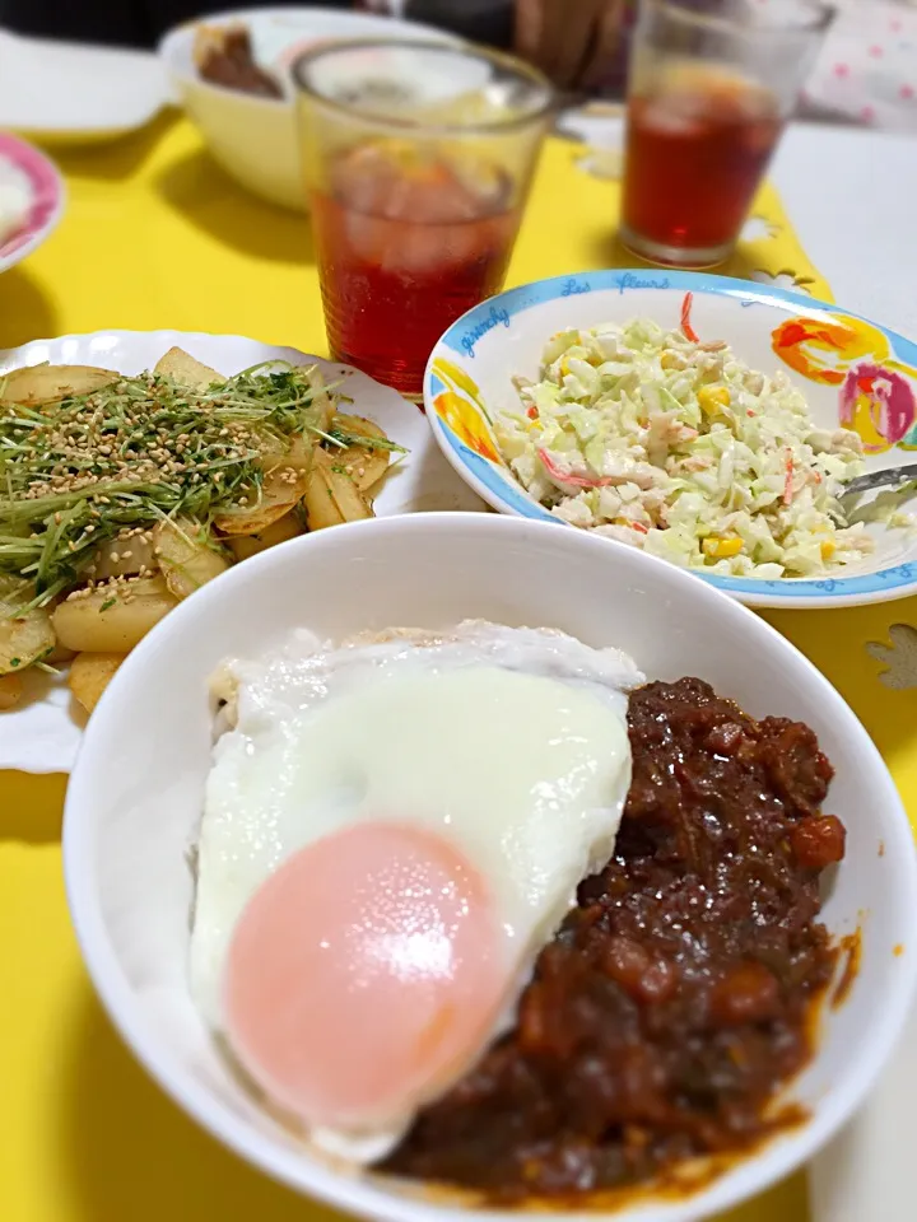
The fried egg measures seven centimetres across.
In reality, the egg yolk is five centimetres wide.
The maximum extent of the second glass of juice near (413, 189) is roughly ten centimetres.
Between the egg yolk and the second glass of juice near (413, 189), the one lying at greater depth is the second glass of juice.
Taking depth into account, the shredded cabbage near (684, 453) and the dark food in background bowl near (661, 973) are eighteen centimetres apart.
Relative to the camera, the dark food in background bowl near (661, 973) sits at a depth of twenty-five centimetres.
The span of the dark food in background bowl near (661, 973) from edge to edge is five centimetres.
